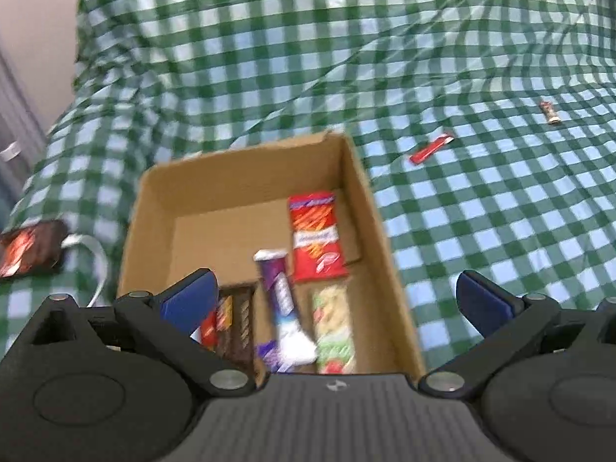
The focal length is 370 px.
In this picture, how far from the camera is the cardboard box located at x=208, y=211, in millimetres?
530 millimetres

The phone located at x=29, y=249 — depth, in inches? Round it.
12 inches

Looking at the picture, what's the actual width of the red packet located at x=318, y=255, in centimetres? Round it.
6 centimetres

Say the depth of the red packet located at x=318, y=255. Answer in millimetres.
457 millimetres

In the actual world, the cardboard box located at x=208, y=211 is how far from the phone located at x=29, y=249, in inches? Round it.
11 inches

